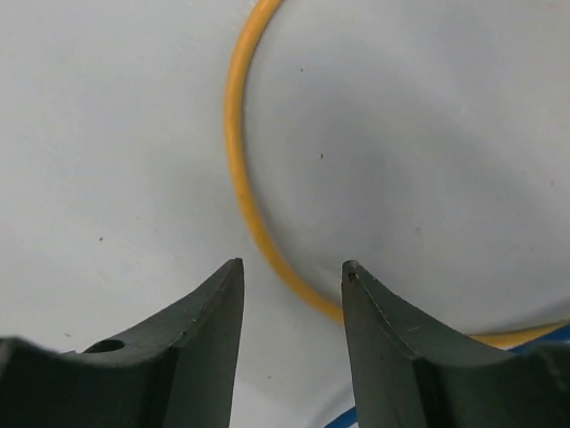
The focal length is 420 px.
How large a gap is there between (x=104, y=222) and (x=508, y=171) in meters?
0.15

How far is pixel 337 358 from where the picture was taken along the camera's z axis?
0.602 ft

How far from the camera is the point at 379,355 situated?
0.271 feet

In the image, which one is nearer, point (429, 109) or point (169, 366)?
point (169, 366)

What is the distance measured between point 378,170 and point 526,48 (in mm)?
66

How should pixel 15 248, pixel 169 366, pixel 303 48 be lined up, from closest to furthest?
pixel 169 366
pixel 303 48
pixel 15 248

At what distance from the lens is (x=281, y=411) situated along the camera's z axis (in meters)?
0.19

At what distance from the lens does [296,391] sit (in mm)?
189

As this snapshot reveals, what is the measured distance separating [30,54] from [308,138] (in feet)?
0.32

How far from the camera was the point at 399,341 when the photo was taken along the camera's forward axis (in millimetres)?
76

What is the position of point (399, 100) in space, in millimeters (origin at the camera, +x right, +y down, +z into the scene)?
(41, -40, 148)

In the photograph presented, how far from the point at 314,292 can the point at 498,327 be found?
0.09 metres

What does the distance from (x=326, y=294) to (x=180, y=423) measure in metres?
0.11

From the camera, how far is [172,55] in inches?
5.53

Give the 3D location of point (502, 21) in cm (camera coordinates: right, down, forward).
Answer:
(7.4, -6.5, 14.0)

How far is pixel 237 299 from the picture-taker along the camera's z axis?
13.4 centimetres

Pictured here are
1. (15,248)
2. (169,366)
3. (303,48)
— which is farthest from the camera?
(15,248)

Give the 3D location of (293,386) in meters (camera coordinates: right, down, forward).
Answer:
(0.004, 0.079, 0.188)

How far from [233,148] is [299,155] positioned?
2.4cm

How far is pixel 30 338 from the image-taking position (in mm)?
176

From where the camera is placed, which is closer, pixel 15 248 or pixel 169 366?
pixel 169 366

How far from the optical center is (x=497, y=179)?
0.16 metres
